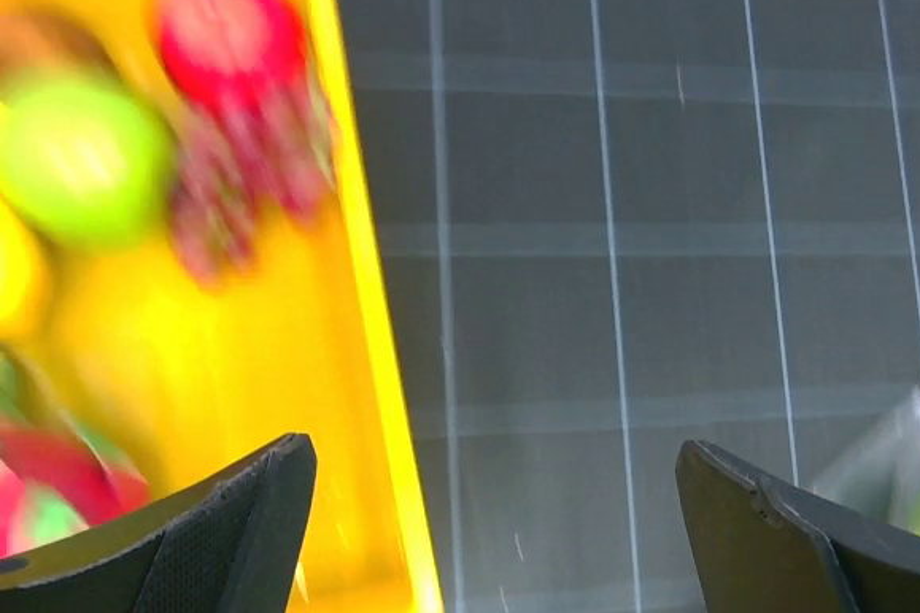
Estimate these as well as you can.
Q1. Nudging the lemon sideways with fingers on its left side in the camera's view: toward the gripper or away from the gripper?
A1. toward the gripper

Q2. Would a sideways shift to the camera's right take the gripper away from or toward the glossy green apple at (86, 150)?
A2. away from

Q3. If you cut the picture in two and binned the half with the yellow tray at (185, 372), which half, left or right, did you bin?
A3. left

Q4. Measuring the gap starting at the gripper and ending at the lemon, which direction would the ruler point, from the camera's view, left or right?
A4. left

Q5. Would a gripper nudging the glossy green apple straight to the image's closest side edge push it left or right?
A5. left

